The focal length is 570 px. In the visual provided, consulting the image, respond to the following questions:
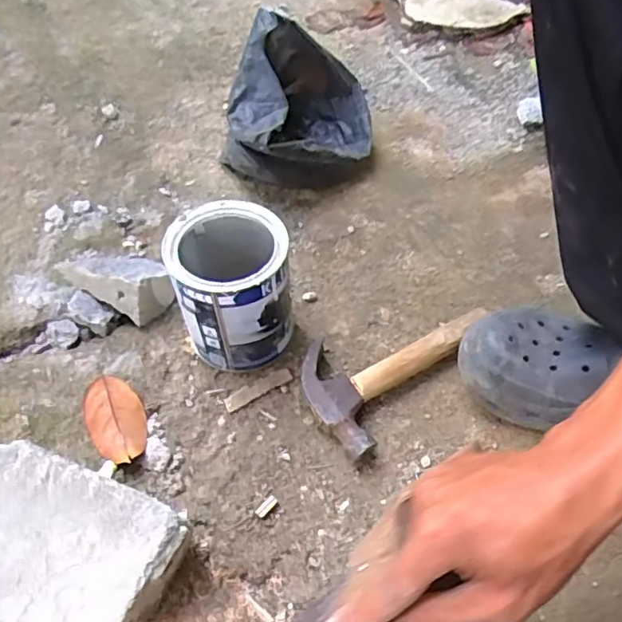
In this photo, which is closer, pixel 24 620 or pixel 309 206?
pixel 24 620

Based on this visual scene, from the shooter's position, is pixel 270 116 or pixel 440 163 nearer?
pixel 270 116

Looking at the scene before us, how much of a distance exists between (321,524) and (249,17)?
0.847m

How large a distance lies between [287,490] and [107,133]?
56.4cm

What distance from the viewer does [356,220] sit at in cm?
73.2

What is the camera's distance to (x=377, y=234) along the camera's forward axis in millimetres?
715

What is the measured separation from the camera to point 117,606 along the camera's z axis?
15.20 inches

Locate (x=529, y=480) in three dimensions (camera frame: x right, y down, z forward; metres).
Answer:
(0.108, 0.085, 0.264)

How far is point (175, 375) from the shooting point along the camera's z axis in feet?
1.957

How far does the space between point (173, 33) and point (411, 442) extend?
2.472ft

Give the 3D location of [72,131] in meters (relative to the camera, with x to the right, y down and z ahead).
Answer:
(-0.313, -0.227, 0.825)

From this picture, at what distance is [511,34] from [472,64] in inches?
3.83

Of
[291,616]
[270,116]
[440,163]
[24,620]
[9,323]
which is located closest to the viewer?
[24,620]

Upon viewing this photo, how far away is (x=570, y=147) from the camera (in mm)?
438

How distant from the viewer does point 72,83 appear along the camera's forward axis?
877 millimetres

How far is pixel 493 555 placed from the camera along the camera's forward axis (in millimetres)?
243

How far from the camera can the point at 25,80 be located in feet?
2.918

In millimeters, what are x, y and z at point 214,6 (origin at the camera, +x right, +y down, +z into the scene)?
(-151, -485, 1040)

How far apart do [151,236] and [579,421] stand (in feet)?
1.846

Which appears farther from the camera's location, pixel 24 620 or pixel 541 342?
pixel 541 342

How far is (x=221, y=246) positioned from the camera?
59.6cm

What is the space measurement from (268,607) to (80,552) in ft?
0.536

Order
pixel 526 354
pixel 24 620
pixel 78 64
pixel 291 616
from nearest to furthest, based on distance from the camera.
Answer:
pixel 24 620
pixel 291 616
pixel 526 354
pixel 78 64
